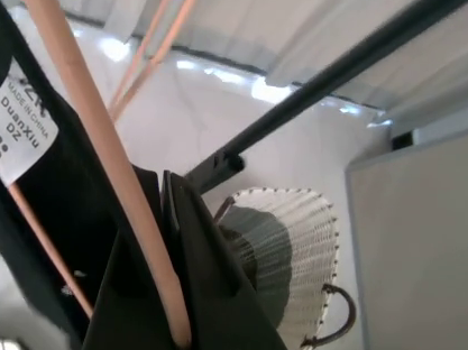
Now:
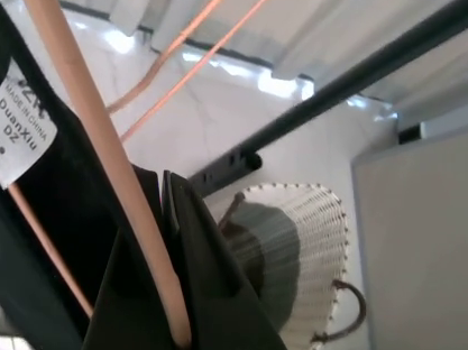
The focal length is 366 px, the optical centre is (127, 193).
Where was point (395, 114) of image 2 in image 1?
[388, 121]
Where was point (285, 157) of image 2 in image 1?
[276, 162]
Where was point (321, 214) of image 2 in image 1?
[312, 219]
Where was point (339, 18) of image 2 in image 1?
[330, 26]
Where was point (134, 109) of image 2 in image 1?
[127, 114]
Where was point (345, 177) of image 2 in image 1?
[338, 183]
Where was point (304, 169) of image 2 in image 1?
[298, 175]
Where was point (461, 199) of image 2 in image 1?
[453, 204]
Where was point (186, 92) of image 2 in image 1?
[180, 98]
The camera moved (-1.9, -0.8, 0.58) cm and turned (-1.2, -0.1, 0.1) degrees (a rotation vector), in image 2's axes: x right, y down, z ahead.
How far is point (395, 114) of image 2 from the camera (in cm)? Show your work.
Same point in image 1: (388, 121)
Lens distortion: too large to triangulate
Depth by eye ~ 152.8 cm
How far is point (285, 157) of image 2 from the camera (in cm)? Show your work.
Same point in image 1: (276, 162)
Lens distortion: small
With the camera's turn undone = (276, 162) rotated by (1.2, 0.1, -0.1) degrees = (277, 154)
Disparity in x = 277 - 285 = -8 px, too small to triangulate
Depth by eye ~ 136.4 cm
